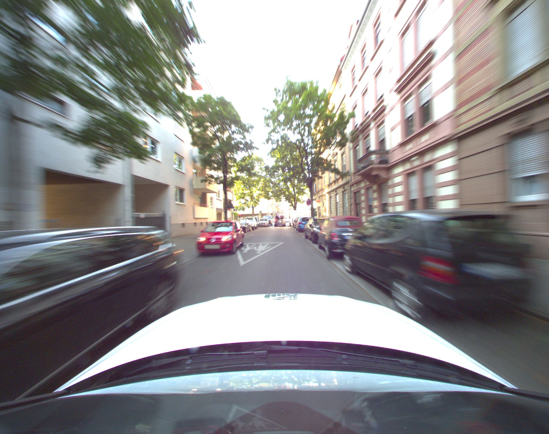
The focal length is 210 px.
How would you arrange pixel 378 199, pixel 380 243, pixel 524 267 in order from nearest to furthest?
pixel 524 267
pixel 380 243
pixel 378 199

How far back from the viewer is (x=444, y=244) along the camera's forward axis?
9.12 feet

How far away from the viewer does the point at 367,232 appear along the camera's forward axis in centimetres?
446

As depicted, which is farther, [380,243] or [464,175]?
[464,175]

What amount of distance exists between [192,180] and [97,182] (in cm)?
909

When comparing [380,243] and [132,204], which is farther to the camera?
[132,204]

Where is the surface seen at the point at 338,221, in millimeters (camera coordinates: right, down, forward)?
(2161, 222, 7377)

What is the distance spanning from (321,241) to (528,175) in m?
6.13

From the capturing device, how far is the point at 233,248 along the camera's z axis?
881 cm

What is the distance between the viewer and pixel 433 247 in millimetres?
2653

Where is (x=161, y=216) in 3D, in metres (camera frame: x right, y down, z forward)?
(-8.68, 0.04, 15.25)

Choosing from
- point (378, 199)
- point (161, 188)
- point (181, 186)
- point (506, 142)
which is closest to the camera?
point (506, 142)

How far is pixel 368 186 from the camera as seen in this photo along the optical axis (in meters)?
15.1

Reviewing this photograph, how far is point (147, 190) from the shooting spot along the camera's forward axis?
15603mm

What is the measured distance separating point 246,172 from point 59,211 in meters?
11.8

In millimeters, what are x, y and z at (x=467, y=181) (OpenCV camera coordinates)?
(6637, -1196, 7205)

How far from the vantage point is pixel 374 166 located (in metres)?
11.9

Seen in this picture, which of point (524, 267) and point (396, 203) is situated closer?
point (524, 267)

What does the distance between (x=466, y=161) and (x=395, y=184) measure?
419 centimetres

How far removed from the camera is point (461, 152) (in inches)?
292

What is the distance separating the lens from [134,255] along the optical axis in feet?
9.49

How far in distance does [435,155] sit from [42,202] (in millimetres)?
15024

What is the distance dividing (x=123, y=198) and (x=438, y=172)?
15067 millimetres
